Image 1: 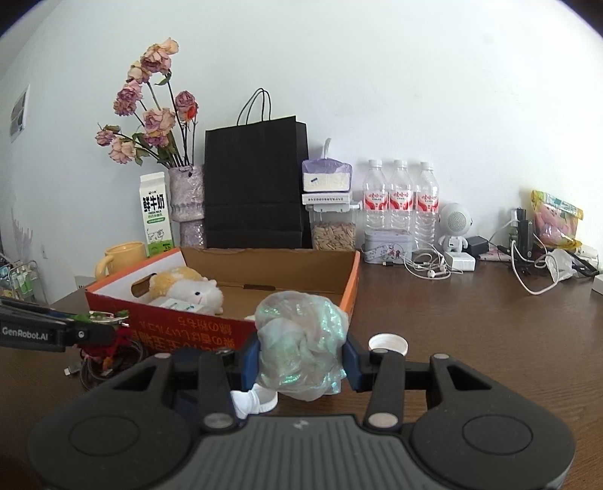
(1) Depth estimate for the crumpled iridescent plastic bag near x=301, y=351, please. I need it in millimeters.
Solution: 121
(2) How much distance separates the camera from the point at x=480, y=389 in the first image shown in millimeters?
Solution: 66
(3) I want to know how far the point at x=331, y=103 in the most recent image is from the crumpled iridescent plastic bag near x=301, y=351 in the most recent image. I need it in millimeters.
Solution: 686
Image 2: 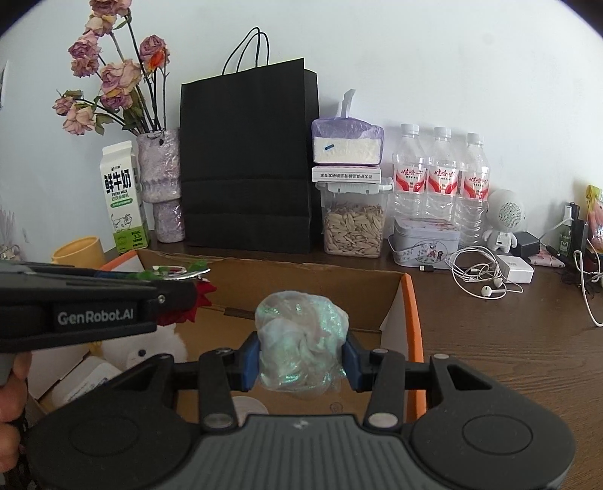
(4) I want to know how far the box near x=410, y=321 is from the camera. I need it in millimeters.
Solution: 178
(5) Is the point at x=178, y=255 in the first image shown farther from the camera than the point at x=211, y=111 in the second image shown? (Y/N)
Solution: Y
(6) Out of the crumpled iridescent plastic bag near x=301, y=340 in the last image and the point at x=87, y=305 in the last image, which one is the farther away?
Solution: crumpled iridescent plastic bag near x=301, y=340 in the last image
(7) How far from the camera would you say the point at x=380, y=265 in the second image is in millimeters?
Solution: 430
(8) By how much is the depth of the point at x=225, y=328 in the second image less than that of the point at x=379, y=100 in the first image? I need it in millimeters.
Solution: 300
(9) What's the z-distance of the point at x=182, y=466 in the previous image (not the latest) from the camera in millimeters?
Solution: 40
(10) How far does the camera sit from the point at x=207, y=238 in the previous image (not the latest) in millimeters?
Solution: 703
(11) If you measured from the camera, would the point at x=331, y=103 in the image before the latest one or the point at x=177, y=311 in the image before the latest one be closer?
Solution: point at x=177, y=311 in the image before the latest one
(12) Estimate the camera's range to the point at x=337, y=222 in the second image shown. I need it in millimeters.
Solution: 438
